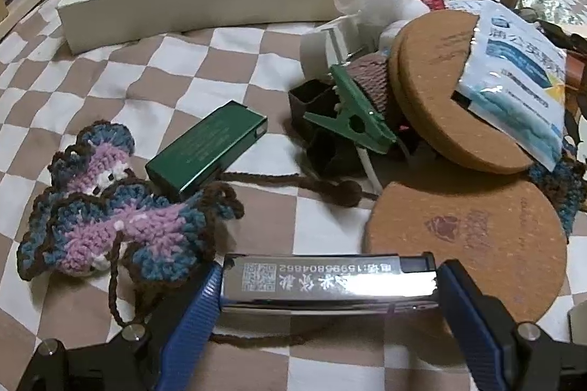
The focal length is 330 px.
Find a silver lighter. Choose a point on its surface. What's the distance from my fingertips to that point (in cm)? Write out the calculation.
Where the fingertips would meet: pixel (327, 264), depth ≈ 13.1 cm
Silver lighter: pixel (326, 275), depth ≈ 11.1 cm
Ahead = object depth − fingertip depth = 11.1 − 13.1 = -2.0 cm
Right of the fingertips ≈ 0.0 cm
Down from the fingertips ≈ -0.1 cm
Distance = √(ahead² + right² + down²) = √((-2.0)² + 0.0² + (-0.1)²) = 2.0 cm
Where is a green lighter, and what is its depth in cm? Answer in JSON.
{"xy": [208, 148], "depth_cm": 15.9}
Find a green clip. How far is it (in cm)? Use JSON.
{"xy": [358, 121], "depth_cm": 14.6}
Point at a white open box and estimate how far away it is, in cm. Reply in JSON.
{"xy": [203, 6], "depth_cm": 22.4}
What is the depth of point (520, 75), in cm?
14.5
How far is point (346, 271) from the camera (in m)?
0.113
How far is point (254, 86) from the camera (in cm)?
20.7
